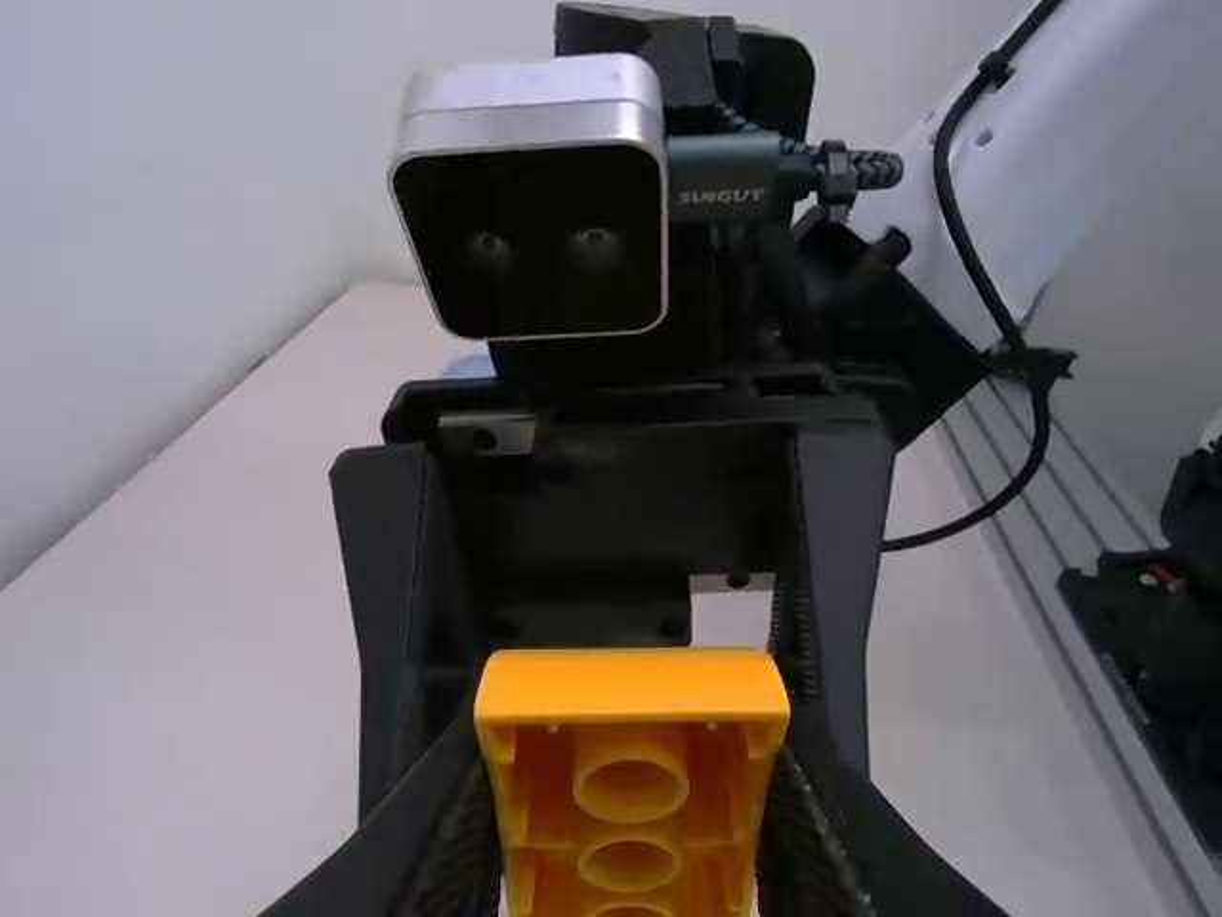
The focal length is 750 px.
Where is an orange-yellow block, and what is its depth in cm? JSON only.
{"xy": [631, 755], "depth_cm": 7.7}
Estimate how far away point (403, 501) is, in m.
0.14
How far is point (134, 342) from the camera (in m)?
0.57
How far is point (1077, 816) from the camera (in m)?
0.40
